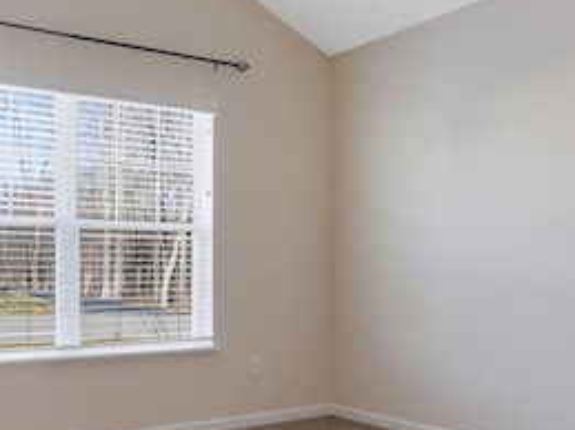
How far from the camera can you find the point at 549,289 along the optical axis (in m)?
3.86

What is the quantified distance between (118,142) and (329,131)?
1.60 metres

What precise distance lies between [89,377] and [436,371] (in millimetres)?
2051

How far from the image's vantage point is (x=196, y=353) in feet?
13.7

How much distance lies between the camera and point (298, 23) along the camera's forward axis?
481cm

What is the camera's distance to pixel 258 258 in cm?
454

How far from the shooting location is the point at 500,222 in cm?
409

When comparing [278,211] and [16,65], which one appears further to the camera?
[278,211]

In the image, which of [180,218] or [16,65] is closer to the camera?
[16,65]

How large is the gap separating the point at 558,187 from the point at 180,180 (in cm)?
203

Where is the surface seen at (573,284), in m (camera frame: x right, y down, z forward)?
(1.36, 0.37, 3.76)

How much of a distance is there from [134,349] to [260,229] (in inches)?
46.7

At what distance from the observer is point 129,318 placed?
3.99m

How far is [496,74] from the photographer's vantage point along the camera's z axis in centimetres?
416

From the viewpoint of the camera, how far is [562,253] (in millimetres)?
3821

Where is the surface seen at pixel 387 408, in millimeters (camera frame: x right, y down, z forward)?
(612, 1255, 4556)

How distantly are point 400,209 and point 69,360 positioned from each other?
2253 mm

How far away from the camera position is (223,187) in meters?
4.40

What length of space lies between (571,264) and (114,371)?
2.42m

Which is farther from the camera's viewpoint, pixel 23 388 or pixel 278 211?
pixel 278 211

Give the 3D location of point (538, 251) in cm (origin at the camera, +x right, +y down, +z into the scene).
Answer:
(124, 21, 392)
